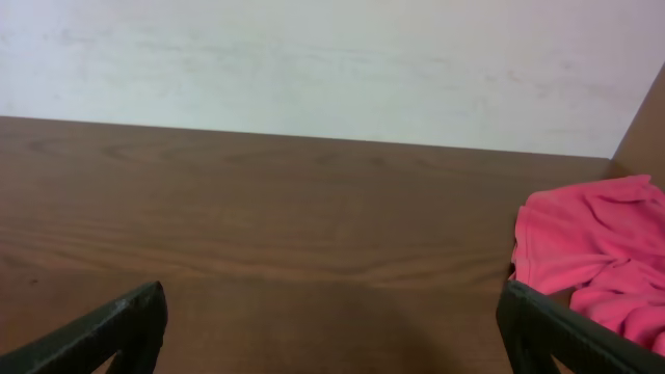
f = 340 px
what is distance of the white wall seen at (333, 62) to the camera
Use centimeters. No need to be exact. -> 55 cm
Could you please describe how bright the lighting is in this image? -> Fairly dim
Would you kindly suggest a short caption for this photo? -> Pinkish-red cloth on a brown wooden surface
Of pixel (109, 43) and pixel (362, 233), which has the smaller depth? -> pixel (362, 233)
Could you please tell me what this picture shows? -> A crumpled pinkish-red cloth lies on the right side of a brown wooden surface in front of a pale wall, with dark gripper fingers visible at the lower left and lower right.
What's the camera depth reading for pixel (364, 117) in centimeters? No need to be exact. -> 60 cm
